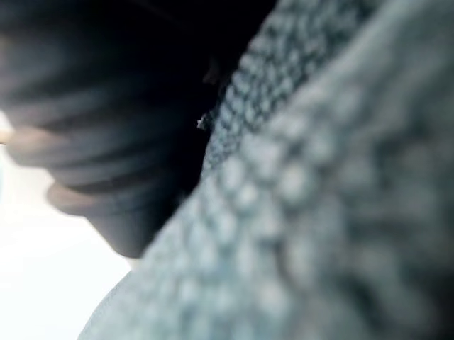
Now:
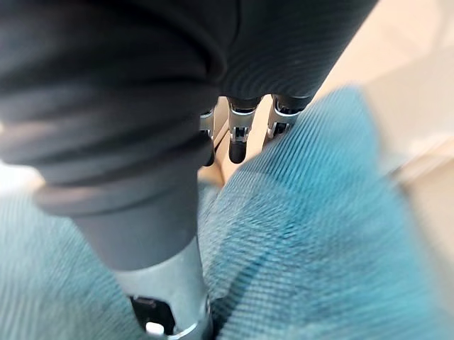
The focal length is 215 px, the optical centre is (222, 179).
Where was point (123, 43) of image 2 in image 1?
on the gripper
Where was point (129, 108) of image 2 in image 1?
on the gripper
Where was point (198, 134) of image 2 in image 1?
on the gripper
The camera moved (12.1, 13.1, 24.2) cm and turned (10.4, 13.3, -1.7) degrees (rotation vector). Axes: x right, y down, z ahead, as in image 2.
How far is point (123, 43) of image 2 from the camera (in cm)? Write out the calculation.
Match in image 1: it moves with the camera, so can't triangulate
Depth by eye ≈ 3.8 cm
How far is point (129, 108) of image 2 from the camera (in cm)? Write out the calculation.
Match in image 1: it moves with the camera, so can't triangulate
Depth by eye ≈ 4.5 cm
